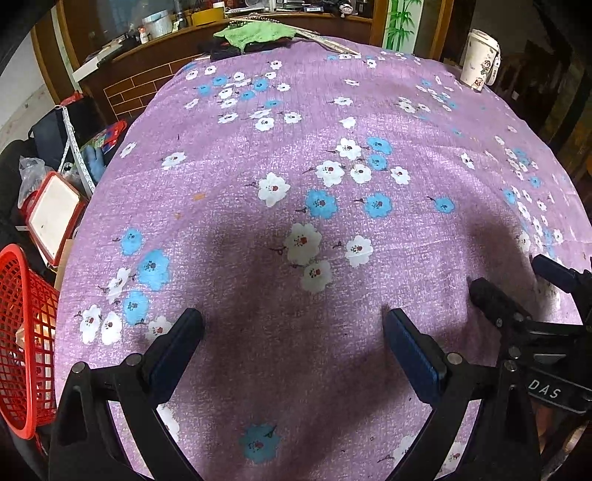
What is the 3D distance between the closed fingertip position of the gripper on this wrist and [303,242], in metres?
0.038

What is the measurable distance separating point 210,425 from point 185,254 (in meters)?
0.102

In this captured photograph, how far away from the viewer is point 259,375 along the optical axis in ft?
0.330

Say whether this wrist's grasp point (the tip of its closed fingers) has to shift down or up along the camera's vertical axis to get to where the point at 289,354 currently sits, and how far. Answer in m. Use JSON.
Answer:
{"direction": "down", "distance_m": 0.020}

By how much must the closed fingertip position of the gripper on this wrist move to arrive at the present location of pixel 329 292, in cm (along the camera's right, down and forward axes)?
(2.0, -0.9, -0.9)

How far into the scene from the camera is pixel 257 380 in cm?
9.9

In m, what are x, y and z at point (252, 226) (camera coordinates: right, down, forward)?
(-0.026, -0.012, 0.140)

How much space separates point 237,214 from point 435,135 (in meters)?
0.231

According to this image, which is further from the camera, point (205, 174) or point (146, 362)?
point (205, 174)

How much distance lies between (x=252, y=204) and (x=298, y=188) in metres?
0.034

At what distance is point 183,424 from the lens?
0.083 metres

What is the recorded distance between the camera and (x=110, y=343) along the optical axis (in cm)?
9.8

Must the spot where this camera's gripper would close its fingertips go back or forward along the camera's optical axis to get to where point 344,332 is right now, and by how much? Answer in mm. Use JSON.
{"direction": "back", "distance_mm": 20}

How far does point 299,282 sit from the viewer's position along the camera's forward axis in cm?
12.4

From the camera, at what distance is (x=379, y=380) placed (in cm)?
9.8

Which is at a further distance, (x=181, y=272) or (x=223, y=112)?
(x=223, y=112)

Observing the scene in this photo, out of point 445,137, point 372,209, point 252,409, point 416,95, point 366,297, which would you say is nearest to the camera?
point 252,409

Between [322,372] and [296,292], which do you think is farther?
[296,292]

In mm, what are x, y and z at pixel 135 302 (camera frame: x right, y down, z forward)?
(-99, 35, 113)

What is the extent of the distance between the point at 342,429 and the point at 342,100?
0.983 feet

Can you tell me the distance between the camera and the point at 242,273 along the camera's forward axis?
0.414 ft

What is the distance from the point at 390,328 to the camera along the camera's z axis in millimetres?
101

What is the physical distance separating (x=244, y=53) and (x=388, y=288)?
461 millimetres

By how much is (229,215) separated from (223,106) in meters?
0.164

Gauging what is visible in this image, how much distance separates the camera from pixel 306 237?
0.138 meters

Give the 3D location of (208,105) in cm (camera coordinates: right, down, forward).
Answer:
(-10.2, -16.8, 22.1)

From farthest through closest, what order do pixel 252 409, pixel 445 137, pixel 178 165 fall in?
pixel 445 137 > pixel 178 165 > pixel 252 409
